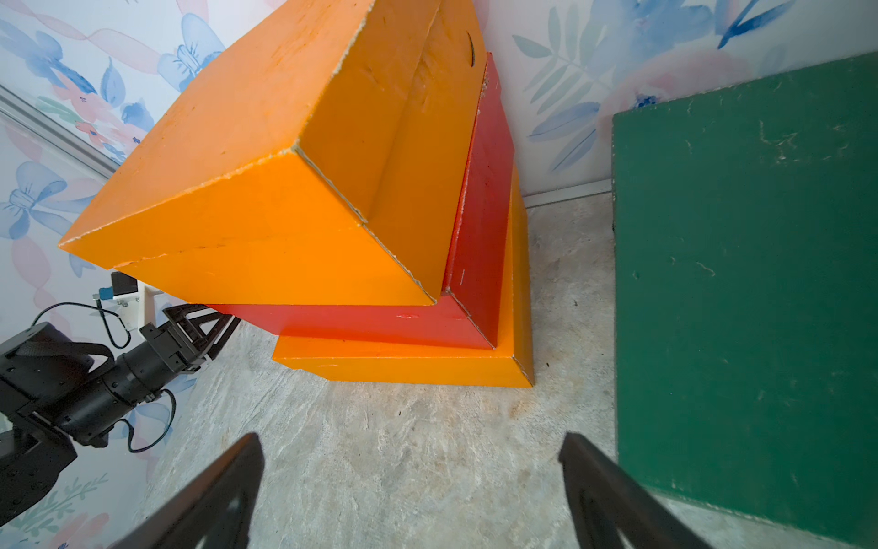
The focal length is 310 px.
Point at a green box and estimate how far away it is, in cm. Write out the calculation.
Position in the image: (741, 285)
Edge pixels: (745, 83), (745, 513)
Span in the image = 513 − 83 = 430 px
Actual span ≈ 32.9 cm
Depth = focal length × actual span / span in the image = 310 × 32.9 / 430 = 23.7 cm
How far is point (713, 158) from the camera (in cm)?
26.9
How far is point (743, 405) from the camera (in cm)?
19.4
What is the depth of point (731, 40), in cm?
31.0
